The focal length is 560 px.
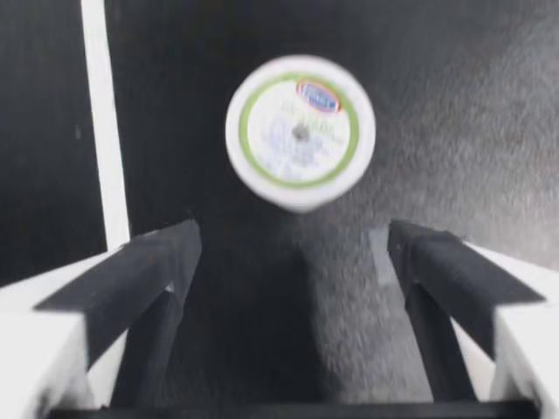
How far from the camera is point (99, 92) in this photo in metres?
0.227

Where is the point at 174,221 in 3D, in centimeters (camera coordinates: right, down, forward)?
(-4.8, 0.6, 21.9)

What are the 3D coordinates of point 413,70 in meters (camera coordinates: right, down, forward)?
(0.048, -0.057, 0.231)

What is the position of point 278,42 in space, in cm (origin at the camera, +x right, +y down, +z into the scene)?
(-0.8, -6.8, 23.2)

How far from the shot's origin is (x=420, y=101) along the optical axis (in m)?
0.229

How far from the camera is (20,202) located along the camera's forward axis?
0.219m

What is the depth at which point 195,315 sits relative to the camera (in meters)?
0.213

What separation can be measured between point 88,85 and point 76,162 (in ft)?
0.107

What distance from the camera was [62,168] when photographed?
0.222m

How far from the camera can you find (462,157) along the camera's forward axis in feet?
0.738

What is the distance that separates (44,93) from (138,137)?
0.141 feet

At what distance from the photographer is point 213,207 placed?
0.220 m

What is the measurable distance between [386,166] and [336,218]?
2.9 centimetres

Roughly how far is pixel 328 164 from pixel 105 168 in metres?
0.095

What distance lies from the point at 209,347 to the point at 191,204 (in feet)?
0.183

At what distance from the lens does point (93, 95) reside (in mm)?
227

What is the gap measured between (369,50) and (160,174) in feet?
0.328

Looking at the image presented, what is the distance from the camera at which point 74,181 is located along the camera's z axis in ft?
0.724
